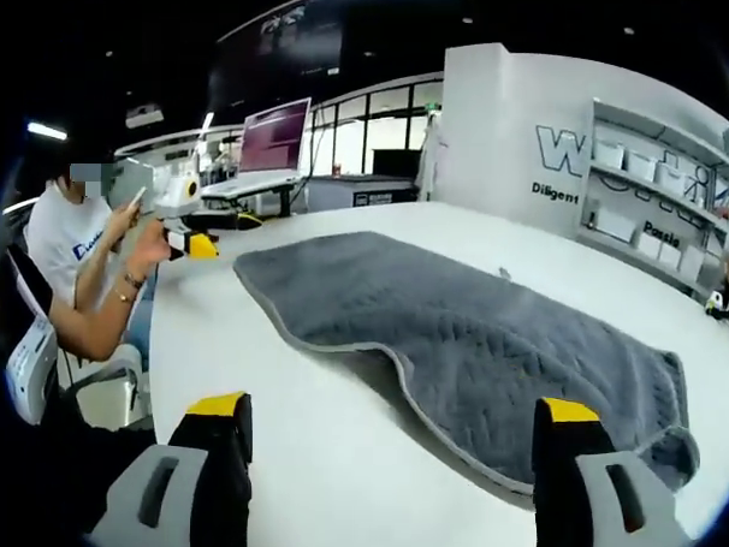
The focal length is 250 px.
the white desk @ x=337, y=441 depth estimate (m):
0.149
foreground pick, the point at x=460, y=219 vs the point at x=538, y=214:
point at x=460, y=219
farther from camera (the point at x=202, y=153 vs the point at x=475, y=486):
point at x=202, y=153
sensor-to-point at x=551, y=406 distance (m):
0.071
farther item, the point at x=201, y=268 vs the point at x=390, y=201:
point at x=390, y=201
